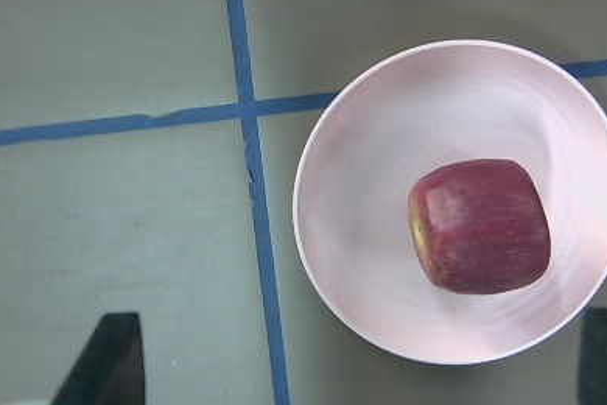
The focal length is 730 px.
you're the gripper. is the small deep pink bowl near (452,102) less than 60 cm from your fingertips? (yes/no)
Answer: Yes
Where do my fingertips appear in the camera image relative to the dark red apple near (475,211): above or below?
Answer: The fingertips appear below the dark red apple near (475,211) in the camera image.
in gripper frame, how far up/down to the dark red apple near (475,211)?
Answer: Move 0.036 m down.
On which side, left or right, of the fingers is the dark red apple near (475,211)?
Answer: Hmm, right.
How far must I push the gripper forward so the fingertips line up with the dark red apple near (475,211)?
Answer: It's 0.220 m.
